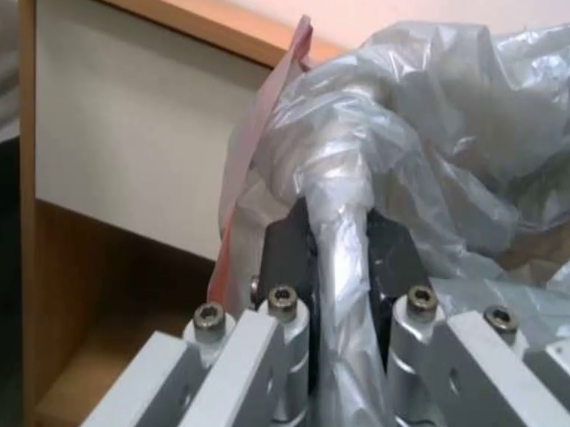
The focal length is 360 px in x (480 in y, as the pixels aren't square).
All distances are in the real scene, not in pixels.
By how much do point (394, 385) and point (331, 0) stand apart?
1.824 ft

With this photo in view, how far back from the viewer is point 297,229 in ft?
0.405

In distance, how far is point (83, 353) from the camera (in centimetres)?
50.2

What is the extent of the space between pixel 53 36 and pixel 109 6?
5.2cm

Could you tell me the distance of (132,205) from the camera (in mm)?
326

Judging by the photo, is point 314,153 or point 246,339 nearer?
point 246,339

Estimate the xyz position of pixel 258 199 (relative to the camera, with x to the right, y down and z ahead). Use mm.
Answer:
(-11, -5, 161)

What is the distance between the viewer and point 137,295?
0.613 m

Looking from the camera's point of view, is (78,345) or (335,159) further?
(78,345)

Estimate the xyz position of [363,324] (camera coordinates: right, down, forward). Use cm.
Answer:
(2.2, 2.3, 10.1)

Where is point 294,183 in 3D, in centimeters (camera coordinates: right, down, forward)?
(0.4, -0.9, 13.9)

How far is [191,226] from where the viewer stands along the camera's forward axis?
32.5 cm

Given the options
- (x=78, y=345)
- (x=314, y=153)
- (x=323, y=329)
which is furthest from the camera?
(x=78, y=345)

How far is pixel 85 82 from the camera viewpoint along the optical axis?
0.298m

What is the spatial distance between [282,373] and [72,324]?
1.560 ft

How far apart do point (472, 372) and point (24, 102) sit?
0.362 metres

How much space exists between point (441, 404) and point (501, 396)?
0.020 meters

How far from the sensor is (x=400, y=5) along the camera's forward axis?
22.06 inches

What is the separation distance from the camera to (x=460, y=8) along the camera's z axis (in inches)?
21.73

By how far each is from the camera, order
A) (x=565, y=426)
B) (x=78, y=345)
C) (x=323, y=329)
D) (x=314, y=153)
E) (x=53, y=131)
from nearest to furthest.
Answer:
(x=565, y=426) → (x=323, y=329) → (x=314, y=153) → (x=53, y=131) → (x=78, y=345)

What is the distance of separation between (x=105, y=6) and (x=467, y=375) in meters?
0.304

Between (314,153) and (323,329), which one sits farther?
(314,153)

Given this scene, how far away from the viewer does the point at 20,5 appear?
28.7 cm
